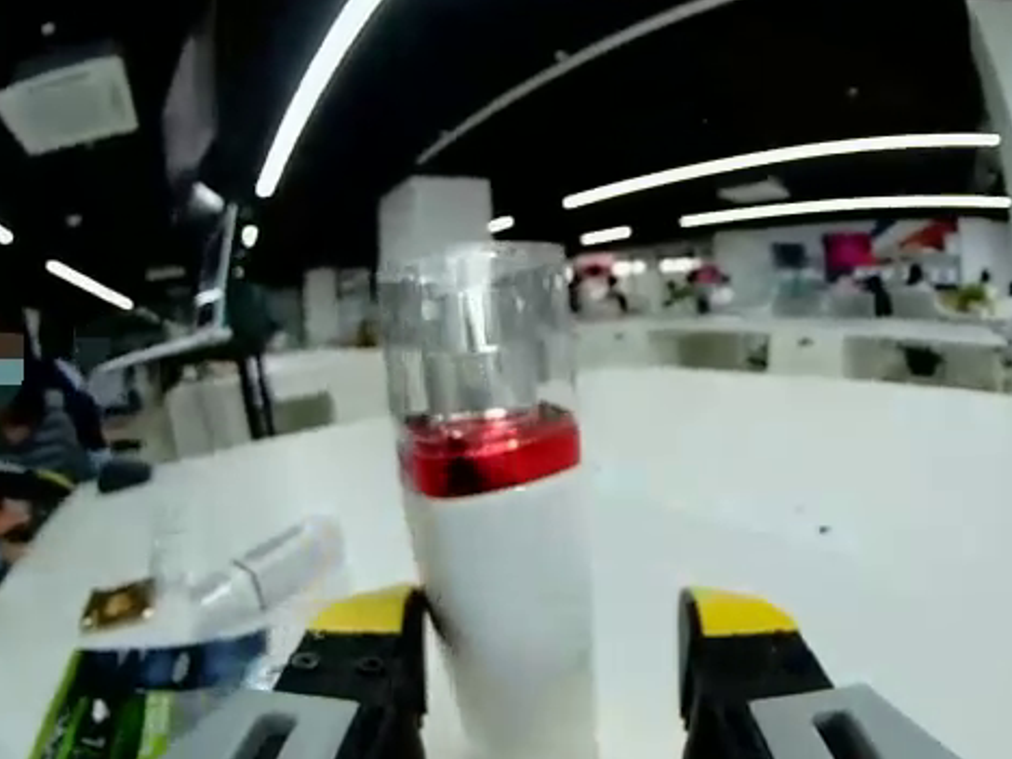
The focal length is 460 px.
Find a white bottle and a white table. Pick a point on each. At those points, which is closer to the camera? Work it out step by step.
White bottle: at (500, 582), depth ≈ 8.9 cm
White table: at (907, 528), depth ≈ 24.1 cm
Depths: 8.9 < 24.1
Closer: white bottle
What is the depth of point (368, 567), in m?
0.27
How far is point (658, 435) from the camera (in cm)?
54.5
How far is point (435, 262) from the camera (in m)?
0.08
